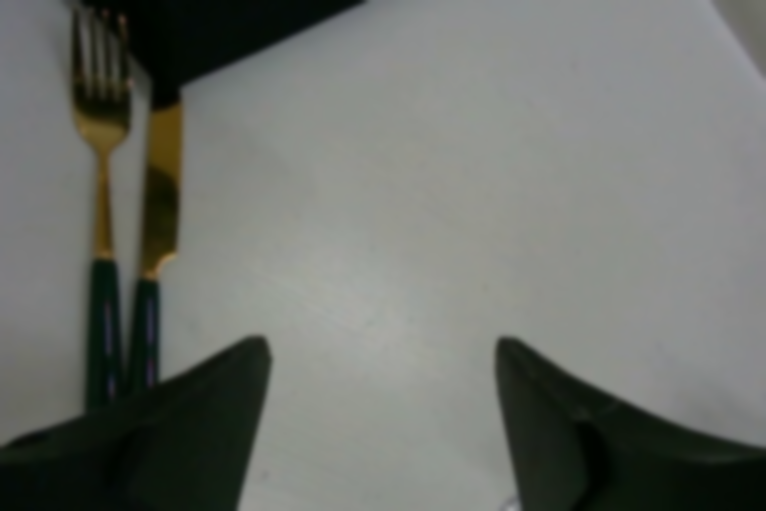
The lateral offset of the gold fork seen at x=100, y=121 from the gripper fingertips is 13.5 centimeters left.
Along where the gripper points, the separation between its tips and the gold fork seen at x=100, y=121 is 12.4 centimeters.
